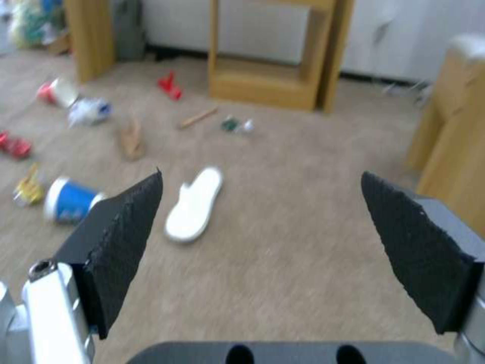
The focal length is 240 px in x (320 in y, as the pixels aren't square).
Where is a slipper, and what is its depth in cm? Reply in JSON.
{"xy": [187, 220], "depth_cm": 66.5}
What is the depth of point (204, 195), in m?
0.740
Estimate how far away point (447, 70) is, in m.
0.830
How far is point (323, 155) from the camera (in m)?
1.051
